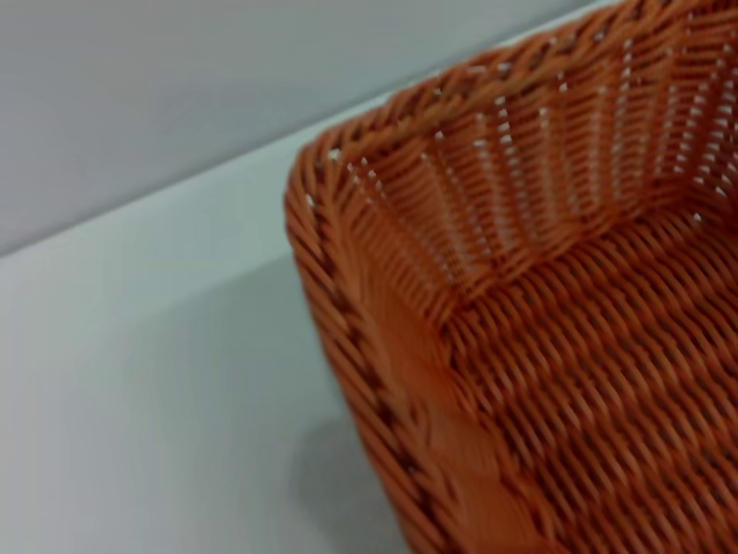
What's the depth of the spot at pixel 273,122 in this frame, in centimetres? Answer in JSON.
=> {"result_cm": 37.4}
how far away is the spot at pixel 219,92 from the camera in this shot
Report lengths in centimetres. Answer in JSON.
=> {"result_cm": 34.4}
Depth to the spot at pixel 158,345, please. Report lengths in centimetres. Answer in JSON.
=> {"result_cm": 32.4}
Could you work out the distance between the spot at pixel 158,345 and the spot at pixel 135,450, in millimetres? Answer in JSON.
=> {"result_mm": 49}
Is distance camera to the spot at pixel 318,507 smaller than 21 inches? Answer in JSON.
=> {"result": true}
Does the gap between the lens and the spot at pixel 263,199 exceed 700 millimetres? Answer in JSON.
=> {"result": false}
